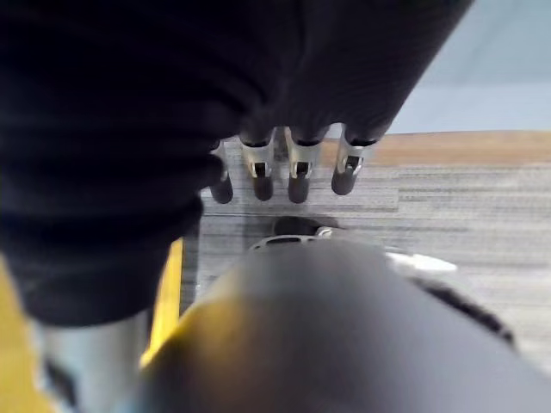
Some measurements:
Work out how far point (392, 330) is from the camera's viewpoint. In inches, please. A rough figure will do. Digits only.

5

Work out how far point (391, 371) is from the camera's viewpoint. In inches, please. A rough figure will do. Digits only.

4

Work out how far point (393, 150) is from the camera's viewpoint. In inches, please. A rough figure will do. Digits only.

21

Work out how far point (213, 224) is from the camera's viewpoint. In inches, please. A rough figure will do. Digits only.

24

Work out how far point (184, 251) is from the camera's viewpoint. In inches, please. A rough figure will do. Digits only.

25

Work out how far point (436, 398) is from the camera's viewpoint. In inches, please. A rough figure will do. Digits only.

4

